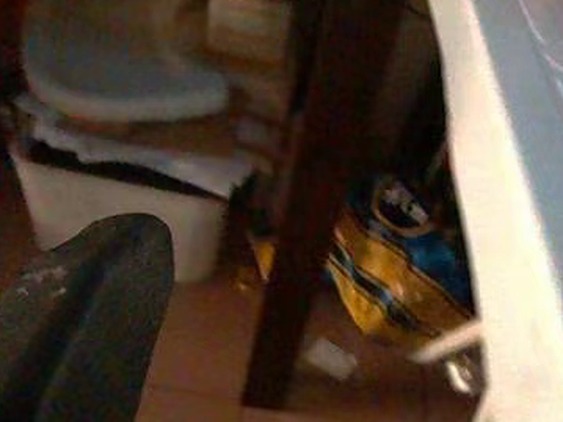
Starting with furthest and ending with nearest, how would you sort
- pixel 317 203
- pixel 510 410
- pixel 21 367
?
pixel 317 203, pixel 510 410, pixel 21 367

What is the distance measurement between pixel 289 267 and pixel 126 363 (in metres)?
0.657

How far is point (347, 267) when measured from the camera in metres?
0.935

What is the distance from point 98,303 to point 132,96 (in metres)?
0.880

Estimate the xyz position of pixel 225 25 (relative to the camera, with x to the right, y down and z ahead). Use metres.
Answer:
(-0.090, -0.297, 1.040)

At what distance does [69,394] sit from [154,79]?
925mm

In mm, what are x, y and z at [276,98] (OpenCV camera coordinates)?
(-6, -180, 1030)

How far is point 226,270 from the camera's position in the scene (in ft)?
3.542

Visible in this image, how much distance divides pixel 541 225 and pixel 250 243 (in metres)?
0.907

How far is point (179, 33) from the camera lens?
1051 mm

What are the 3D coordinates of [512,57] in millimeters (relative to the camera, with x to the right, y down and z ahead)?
(107, -72, 290)

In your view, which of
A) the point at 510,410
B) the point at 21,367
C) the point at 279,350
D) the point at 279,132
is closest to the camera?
the point at 21,367

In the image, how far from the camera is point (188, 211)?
0.929m

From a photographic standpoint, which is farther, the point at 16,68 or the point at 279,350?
the point at 16,68

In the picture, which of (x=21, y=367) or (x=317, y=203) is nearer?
(x=21, y=367)

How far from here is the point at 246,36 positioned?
3.407 feet

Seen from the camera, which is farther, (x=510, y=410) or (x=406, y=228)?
(x=406, y=228)

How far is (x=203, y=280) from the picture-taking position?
1055mm

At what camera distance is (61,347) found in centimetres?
6.6

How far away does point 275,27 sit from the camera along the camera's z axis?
3.367 ft

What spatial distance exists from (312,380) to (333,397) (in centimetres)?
4.0

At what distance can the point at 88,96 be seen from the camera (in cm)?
90.2

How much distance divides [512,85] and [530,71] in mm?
22
